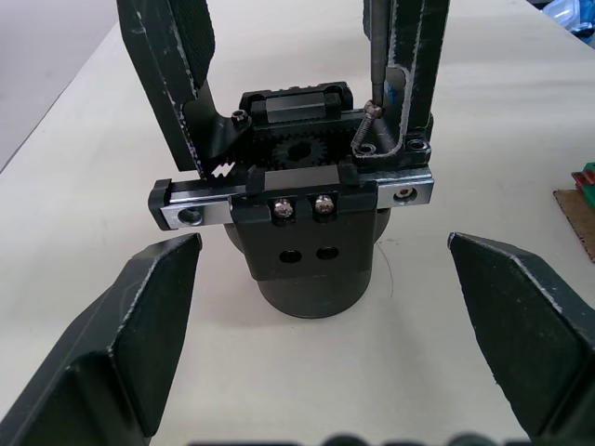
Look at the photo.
In terms of distance to the camera, between the screw seen at 372,113 and point 301,330 the larger belongs to point 301,330.
A straight line from point 301,330 to the screw seen at 372,113 would be eight centimetres long.
Comparing point 307,286 and point 200,52, the smaller distance from the camera belongs to point 200,52.
From the viewpoint of this photo, point 376,359 is twelve centimetres away.
Point 17,361 appears at a camera distance of fourteen centimetres.
Point 232,147 lies at roughly eleven centimetres from the camera.
